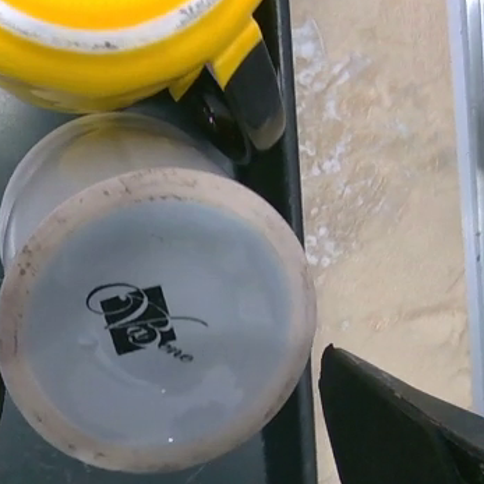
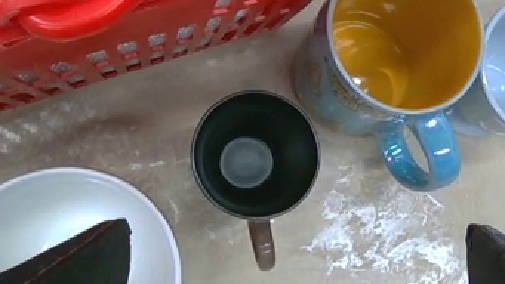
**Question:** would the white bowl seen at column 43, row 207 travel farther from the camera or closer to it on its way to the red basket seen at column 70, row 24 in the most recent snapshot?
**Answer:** Closer

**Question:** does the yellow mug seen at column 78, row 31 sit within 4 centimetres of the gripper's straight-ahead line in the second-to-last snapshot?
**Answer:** No

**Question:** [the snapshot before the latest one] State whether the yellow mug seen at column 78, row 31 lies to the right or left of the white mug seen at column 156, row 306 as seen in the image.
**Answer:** Left

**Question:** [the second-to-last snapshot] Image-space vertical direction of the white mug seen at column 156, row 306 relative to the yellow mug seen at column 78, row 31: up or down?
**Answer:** Down

